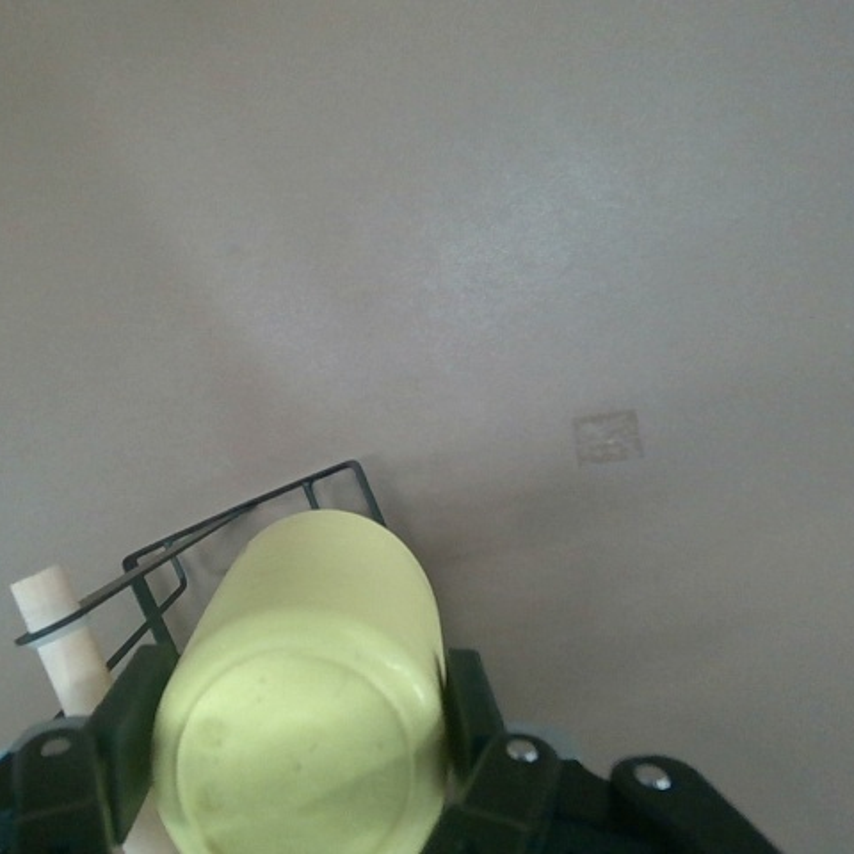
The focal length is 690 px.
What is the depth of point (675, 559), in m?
0.321
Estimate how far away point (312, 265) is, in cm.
33.5
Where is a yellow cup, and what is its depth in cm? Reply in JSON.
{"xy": [301, 746], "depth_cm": 12.9}
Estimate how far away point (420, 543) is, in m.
0.337
